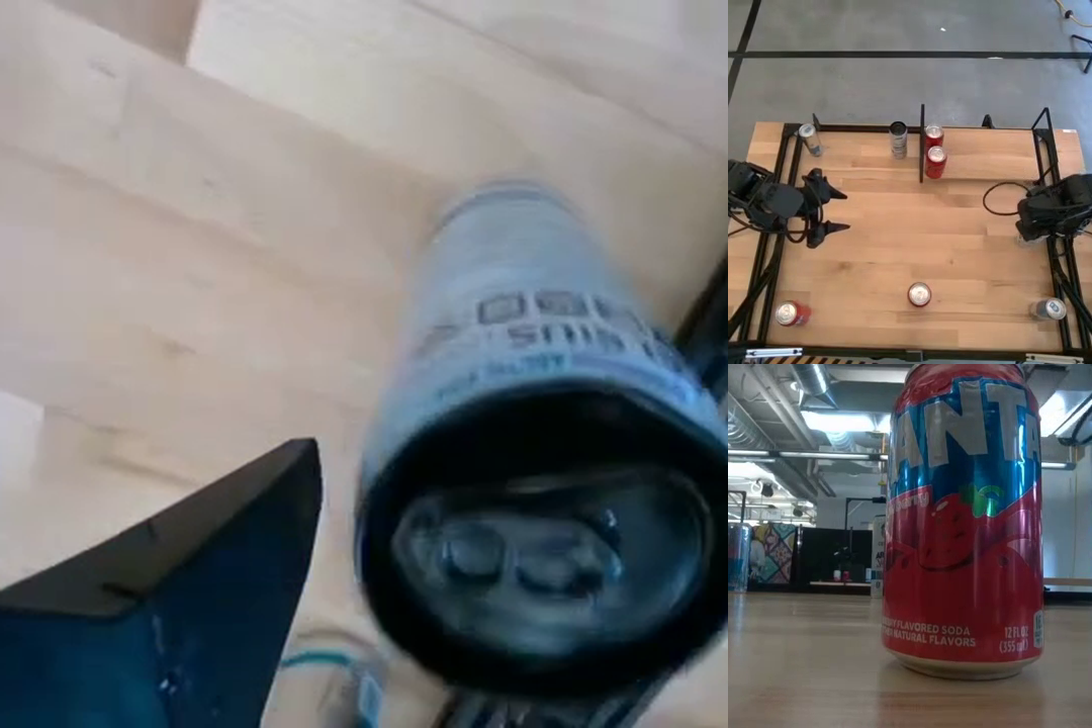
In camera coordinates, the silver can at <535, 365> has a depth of 8 centimeters.
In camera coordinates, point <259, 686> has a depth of 9 centimeters.
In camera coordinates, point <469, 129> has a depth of 21 centimeters.
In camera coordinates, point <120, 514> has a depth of 30 centimeters.
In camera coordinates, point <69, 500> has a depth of 30 centimeters.
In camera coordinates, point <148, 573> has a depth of 7 centimeters.
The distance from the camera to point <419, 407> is 8 centimeters.
